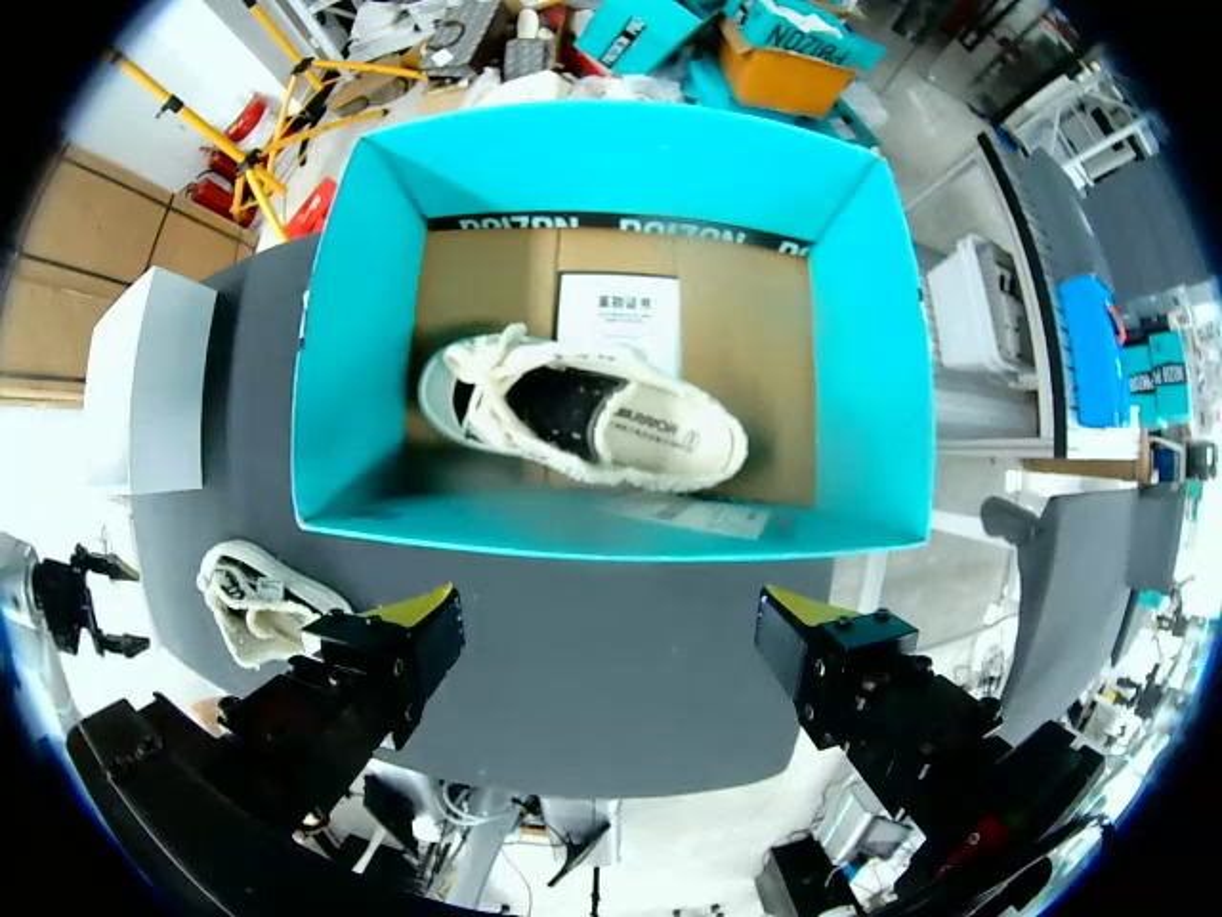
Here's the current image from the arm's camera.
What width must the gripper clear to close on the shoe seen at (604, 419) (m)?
0.083 m
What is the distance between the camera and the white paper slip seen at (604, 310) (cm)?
34.4 cm
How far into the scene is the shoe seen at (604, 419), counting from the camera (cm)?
25.7 cm
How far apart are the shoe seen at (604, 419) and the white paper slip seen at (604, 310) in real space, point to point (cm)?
13.7 cm
